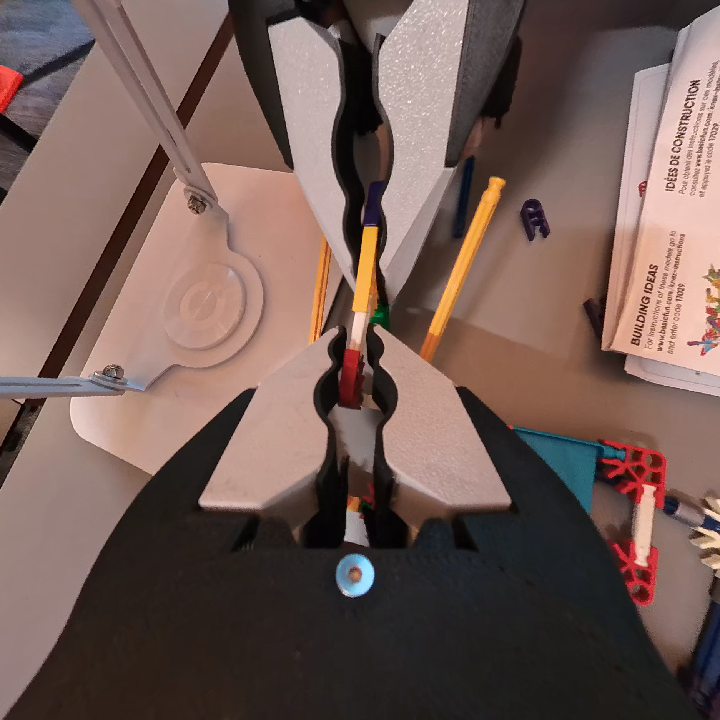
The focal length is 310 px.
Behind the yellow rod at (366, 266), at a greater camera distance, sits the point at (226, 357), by 7 cm.
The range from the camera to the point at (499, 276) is 18 cm.
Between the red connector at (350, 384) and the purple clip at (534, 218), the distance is 15 cm.
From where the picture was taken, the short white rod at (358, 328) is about 13 cm away.
